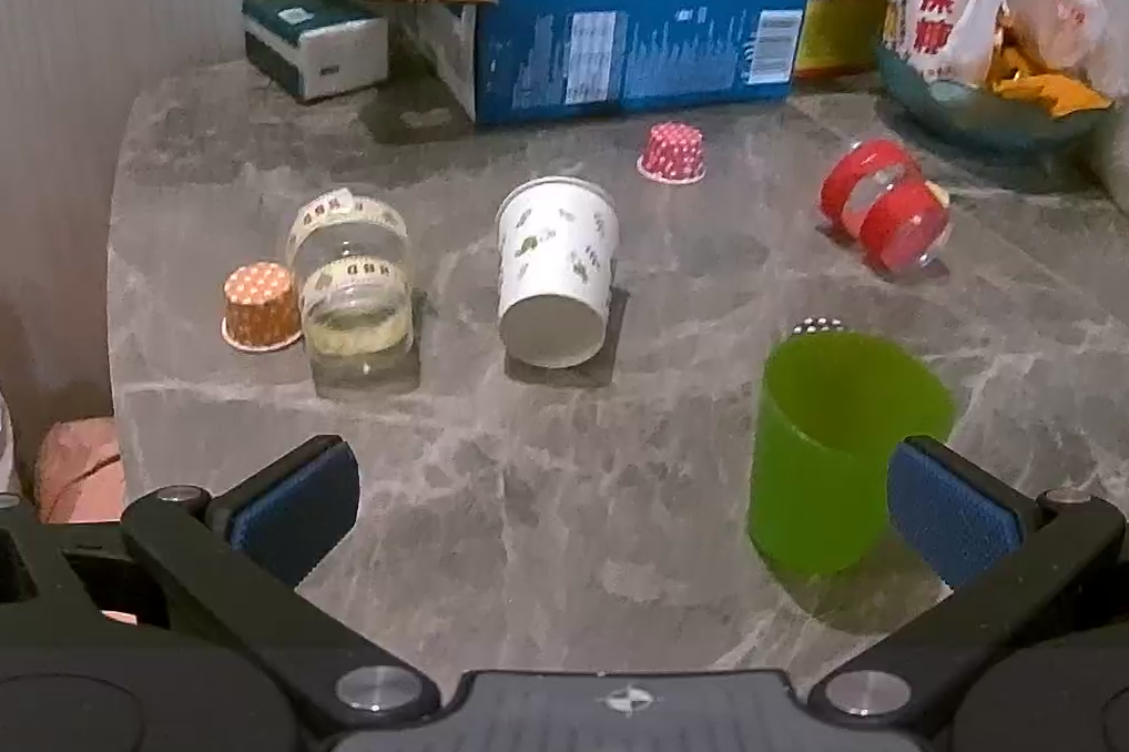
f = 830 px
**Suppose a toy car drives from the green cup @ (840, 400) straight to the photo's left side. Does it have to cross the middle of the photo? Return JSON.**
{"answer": "yes"}

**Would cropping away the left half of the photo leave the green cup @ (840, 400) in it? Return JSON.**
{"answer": "yes"}

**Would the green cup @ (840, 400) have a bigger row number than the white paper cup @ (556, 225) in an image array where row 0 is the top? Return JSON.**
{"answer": "yes"}

